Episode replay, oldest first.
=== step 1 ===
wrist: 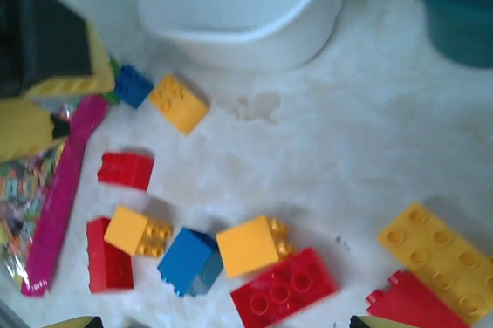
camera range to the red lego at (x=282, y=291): 22 centimetres
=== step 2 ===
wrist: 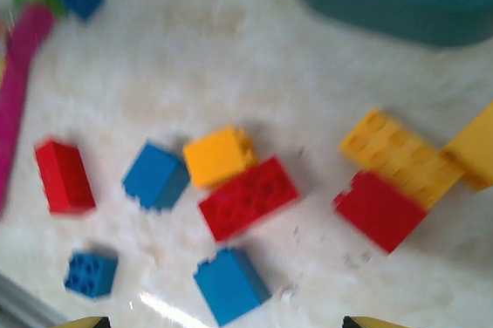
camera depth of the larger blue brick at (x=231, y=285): 21 centimetres
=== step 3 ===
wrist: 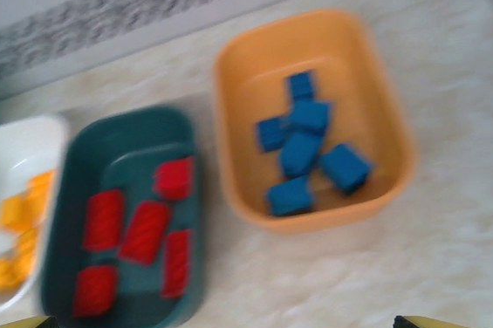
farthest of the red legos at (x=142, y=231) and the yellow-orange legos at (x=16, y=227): The yellow-orange legos
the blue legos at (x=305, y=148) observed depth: 35 centimetres
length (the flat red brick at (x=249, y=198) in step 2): 6 centimetres
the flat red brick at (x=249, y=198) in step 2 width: 3 centimetres
